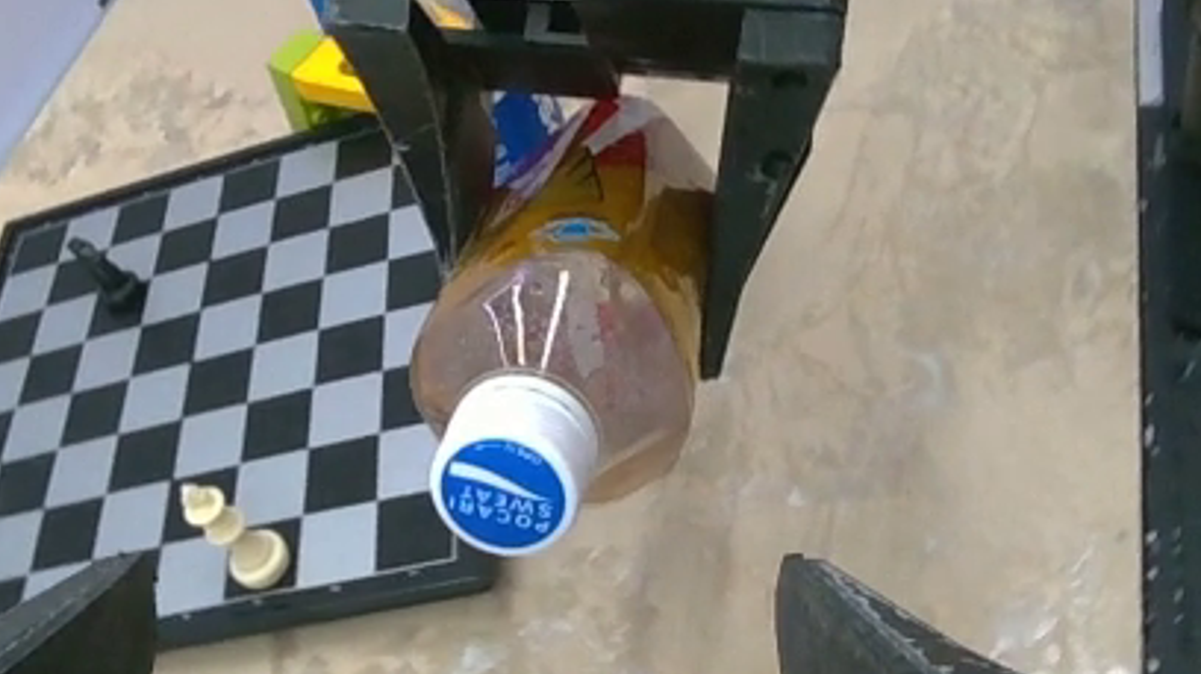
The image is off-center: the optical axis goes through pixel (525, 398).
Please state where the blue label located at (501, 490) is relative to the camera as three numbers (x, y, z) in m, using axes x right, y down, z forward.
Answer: (-0.004, 0.017, 0.217)
